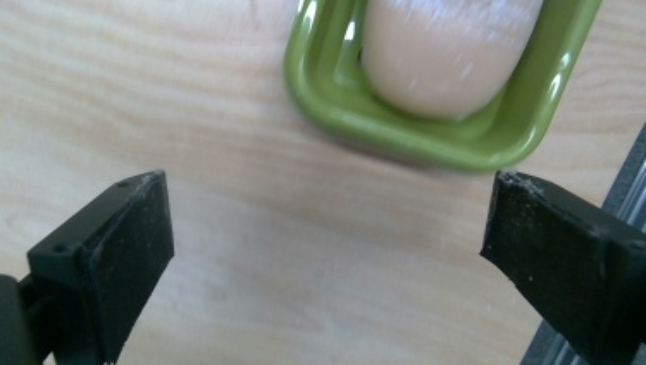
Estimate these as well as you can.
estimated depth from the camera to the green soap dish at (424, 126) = 135 millimetres
